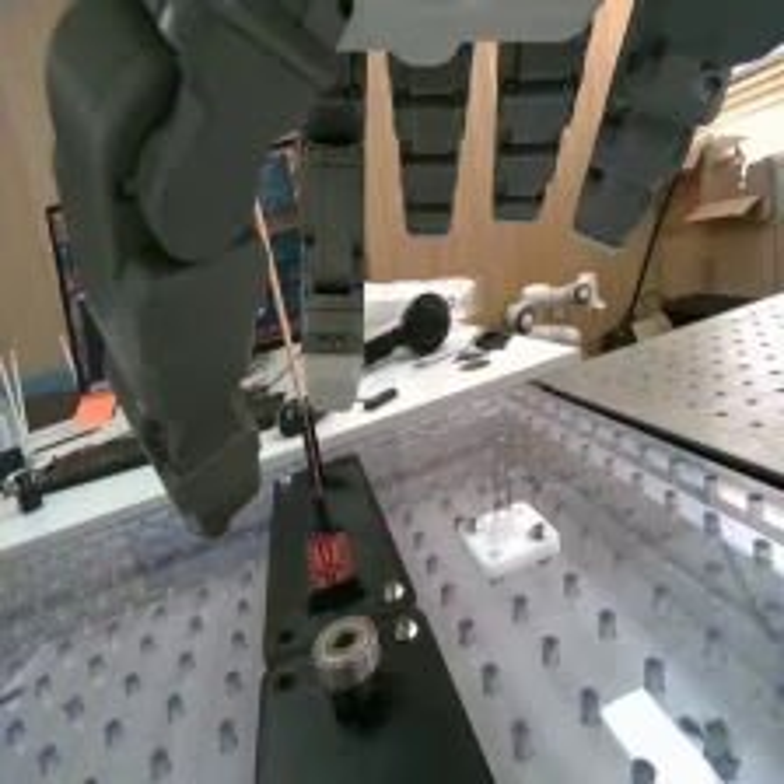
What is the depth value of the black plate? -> about 160 millimetres
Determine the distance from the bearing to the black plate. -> about 21 millimetres
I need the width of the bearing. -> about 23 millimetres
